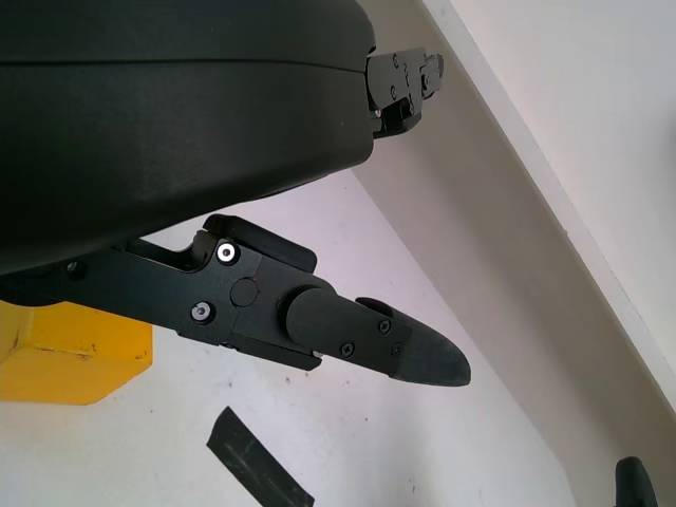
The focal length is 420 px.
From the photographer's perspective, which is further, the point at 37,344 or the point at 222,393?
the point at 222,393

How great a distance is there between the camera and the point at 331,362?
0.351m

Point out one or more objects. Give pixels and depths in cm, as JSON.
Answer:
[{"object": "yellow block", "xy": [74, 354], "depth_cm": 13.8}]

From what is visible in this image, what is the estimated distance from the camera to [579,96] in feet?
1.385

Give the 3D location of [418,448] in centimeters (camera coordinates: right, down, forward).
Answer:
(8.1, 19.6, 40.9)

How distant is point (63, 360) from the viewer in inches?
5.52

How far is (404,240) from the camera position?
2.203 feet

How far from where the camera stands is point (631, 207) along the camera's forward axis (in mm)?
451

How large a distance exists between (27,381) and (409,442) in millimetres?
340

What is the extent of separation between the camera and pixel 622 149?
1.430 feet

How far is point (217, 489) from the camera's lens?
20.7 centimetres

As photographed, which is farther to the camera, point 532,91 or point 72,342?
point 532,91

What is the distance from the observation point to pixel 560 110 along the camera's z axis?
16.82 inches

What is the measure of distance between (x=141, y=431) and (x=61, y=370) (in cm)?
6.2

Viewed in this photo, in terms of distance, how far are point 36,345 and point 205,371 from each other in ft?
0.390

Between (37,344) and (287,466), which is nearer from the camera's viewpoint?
(37,344)

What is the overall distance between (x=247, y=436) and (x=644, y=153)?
47.6cm

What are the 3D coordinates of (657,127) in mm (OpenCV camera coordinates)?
(334, -129, 428)
